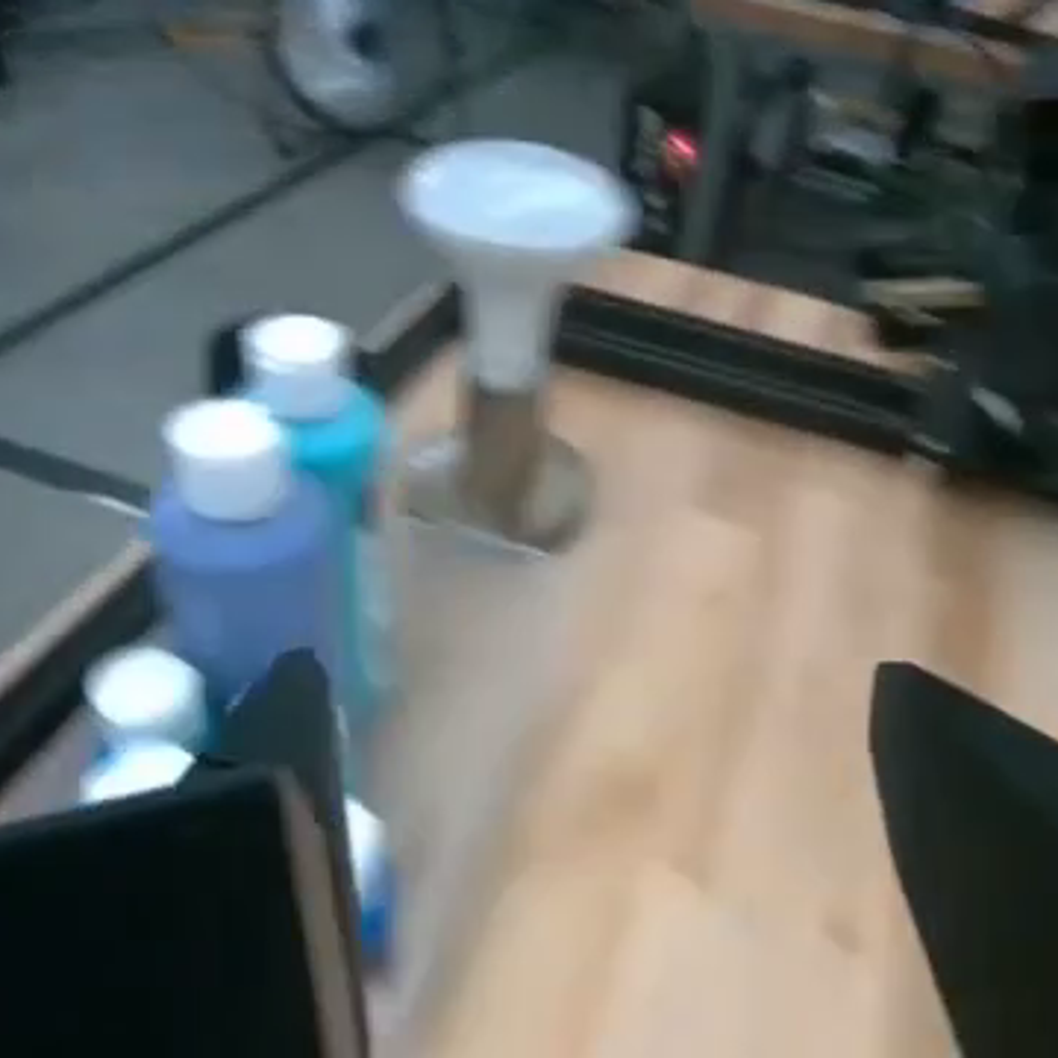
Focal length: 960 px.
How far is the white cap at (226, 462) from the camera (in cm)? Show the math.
True size: about 3.1 cm
Endpoints: (226, 401), (226, 518)
Size in pixels = 518 - 401 = 117 px
Depth = focal length * true size / size in pixels = 960 * 3.1 / 117 = 25.4 cm
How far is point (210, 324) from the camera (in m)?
2.108
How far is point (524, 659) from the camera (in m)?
0.418
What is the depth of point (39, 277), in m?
2.155
